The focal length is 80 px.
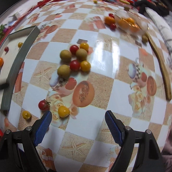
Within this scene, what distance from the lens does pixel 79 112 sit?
0.494 feet

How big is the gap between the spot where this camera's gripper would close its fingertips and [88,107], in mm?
31

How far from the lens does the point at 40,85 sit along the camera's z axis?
165 millimetres

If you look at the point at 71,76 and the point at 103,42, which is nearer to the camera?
the point at 71,76

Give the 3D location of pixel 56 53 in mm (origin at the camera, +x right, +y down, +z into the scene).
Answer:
(-73, -84, 184)

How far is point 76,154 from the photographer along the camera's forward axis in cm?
12.7

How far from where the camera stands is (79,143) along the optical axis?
0.135 meters

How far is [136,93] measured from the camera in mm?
156

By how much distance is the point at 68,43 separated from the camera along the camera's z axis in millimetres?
191

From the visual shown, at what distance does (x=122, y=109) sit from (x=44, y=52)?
23.4cm

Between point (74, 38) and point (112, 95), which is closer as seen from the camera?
point (112, 95)

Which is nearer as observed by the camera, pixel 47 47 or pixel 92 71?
pixel 92 71

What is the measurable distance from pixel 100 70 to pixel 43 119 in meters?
0.140

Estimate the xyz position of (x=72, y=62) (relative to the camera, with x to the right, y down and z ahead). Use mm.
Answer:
(-26, -46, 155)

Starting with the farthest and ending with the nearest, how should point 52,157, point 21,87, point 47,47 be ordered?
point 47,47
point 21,87
point 52,157

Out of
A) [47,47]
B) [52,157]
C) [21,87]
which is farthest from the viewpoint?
[47,47]

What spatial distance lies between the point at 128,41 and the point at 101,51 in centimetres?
10.5

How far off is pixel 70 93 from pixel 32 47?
0.201 meters

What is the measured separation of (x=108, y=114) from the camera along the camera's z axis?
0.104m

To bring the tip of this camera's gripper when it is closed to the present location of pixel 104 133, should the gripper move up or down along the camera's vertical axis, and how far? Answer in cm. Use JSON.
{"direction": "down", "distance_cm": 4.9}

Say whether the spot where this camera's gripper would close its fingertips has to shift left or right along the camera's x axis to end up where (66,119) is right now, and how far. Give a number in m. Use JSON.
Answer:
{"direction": "left", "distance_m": 0.027}

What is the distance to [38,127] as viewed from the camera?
68 millimetres

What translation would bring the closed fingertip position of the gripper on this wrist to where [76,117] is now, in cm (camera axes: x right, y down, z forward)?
(-0.7, 1.8, 2.2)

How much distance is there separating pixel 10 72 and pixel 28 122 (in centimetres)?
14.0

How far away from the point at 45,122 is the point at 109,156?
0.158 meters

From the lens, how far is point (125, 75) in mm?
166

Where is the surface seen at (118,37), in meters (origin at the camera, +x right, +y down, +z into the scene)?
(0.100, -0.144, 0.195)
